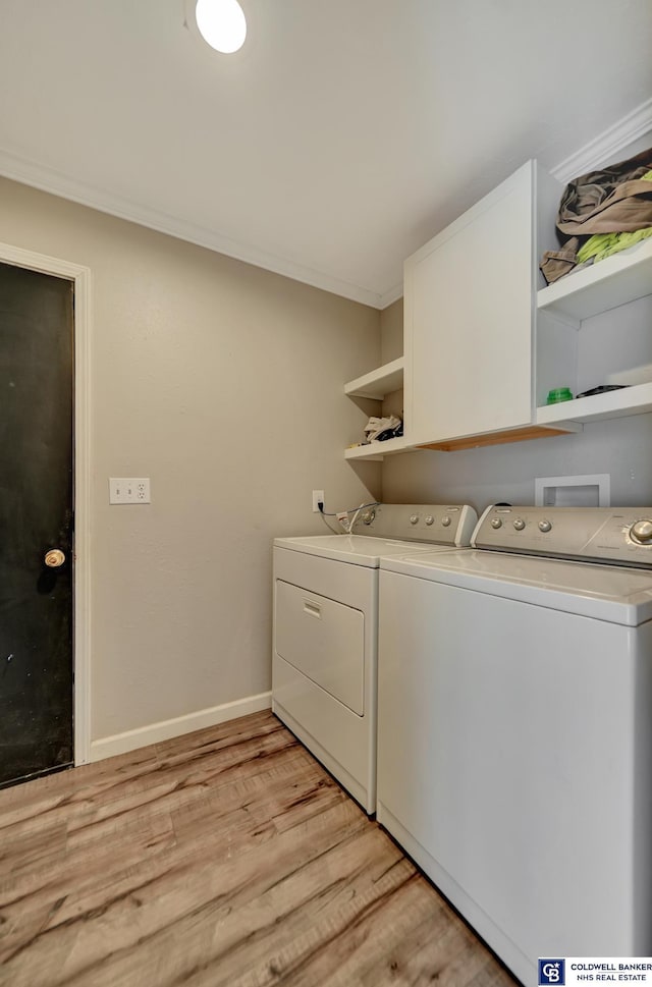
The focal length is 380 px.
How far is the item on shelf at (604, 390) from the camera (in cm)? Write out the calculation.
Endpoints: (575, 399), (627, 386)
Actual span ≈ 16.7 cm
Span in pixels = √((627 - 575)² + (399 - 386)²) = 54 px
Distance from the camera = focal length × actual span / span in pixels = 380 × 16.7 / 54 = 117.5 cm
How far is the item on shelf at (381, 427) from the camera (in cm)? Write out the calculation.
Endpoints: (363, 429), (403, 429)
Actual span ≈ 22.3 cm
Span in pixels = 403 - 363 = 40 px
Distance from the camera = focal length × actual span / span in pixels = 380 × 22.3 / 40 = 211.8 cm
